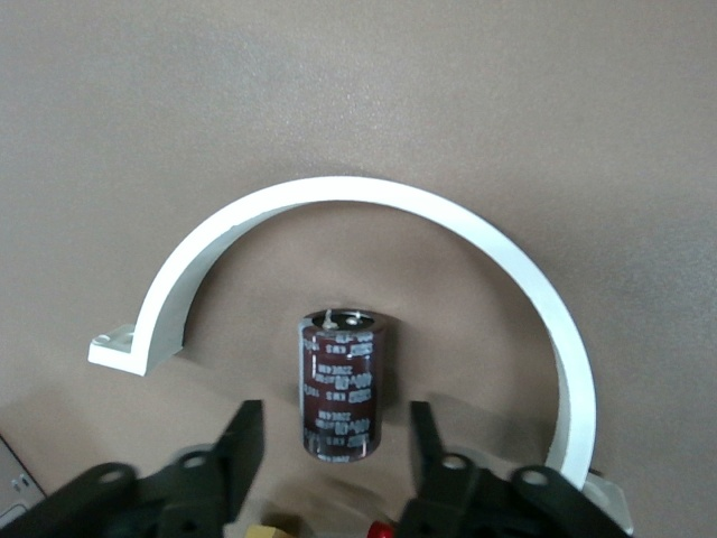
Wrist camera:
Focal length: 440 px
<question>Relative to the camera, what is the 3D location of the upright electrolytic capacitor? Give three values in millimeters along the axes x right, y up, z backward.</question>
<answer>(-7, -36, -140)</answer>
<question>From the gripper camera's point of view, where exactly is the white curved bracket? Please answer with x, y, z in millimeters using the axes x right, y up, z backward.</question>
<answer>(2, 23, -132)</answer>
